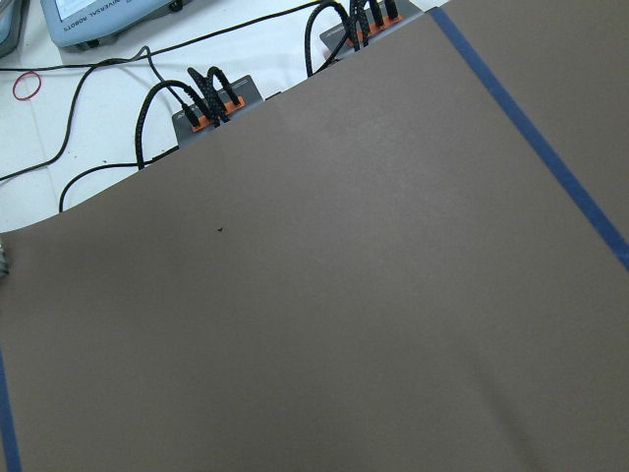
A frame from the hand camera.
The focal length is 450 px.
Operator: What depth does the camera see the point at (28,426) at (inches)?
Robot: around 11.9 in
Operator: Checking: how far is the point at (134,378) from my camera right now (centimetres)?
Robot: around 29.9 cm
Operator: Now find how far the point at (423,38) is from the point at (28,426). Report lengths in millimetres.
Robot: around 390 mm
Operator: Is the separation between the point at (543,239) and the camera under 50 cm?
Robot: yes
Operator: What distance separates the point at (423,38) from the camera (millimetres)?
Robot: around 343 mm
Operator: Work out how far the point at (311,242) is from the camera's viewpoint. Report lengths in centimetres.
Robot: around 30.7 cm
